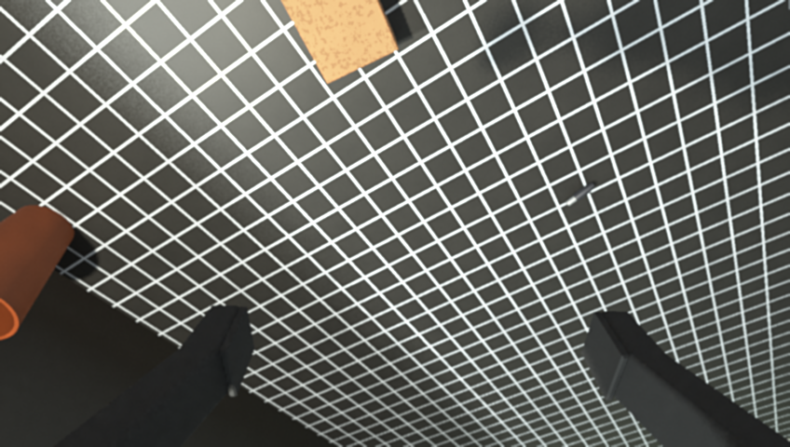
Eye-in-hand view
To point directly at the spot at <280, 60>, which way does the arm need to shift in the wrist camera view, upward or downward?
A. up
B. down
A.
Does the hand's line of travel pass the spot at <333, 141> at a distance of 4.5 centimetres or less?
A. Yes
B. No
B.
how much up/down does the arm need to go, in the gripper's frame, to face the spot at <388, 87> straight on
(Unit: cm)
1 centimetre up
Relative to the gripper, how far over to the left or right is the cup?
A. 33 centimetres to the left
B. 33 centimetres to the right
A.
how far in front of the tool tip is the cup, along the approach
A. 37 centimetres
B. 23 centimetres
B.
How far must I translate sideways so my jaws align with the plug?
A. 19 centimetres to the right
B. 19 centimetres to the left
A.
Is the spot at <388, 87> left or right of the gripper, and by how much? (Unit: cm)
1 centimetre to the left
